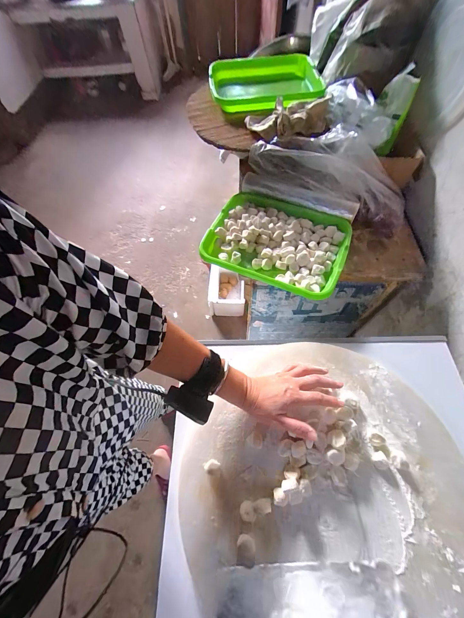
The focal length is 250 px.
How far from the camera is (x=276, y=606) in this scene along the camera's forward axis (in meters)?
0.31

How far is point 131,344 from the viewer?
0.29 metres

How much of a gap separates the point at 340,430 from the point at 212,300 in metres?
0.98

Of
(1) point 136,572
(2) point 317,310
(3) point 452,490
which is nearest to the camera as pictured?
(3) point 452,490

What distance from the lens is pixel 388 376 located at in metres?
0.45

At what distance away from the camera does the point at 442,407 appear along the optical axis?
46.6 cm

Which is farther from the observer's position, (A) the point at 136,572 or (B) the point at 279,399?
(A) the point at 136,572

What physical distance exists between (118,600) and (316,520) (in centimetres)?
110.1

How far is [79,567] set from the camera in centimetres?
100.2

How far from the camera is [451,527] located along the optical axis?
35.5cm

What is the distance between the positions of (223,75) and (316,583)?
118.3cm

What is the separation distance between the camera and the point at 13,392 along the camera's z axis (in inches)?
8.04

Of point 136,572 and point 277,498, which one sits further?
point 136,572

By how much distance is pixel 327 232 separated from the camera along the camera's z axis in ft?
1.92

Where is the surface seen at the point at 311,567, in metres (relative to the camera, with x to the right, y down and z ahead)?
(0.106, 0.345, 0.336)

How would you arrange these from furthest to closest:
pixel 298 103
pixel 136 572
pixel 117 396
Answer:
1. pixel 136 572
2. pixel 298 103
3. pixel 117 396

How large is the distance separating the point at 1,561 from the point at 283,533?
32.6 cm

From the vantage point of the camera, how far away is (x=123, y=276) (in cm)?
30.0

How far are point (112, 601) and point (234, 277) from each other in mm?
1440

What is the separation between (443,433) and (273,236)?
1.594ft

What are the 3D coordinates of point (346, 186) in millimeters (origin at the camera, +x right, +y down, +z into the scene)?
(275, -298, 590)

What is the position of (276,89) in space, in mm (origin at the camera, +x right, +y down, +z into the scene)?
(140, -693, 765)

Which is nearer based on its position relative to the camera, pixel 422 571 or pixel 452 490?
pixel 422 571
